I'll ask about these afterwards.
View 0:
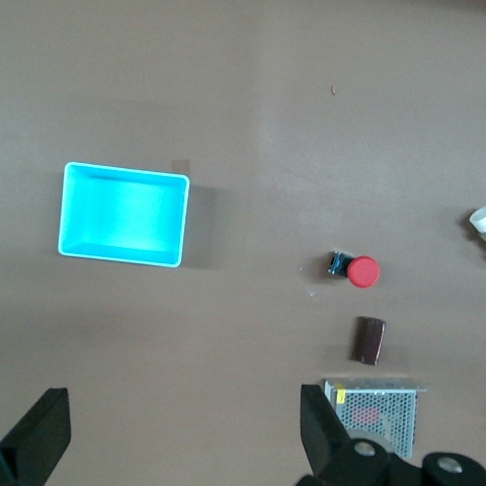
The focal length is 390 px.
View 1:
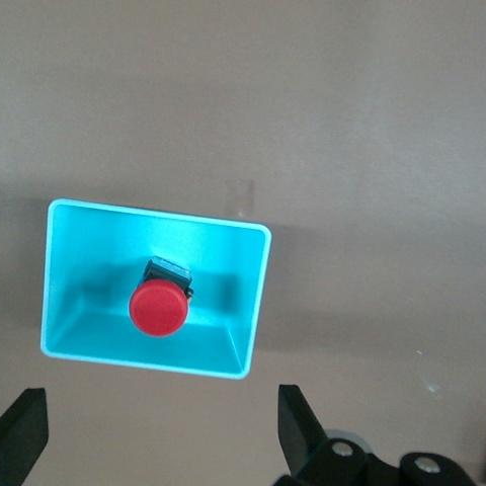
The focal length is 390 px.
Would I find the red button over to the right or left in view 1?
Left.
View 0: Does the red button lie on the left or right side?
Right.
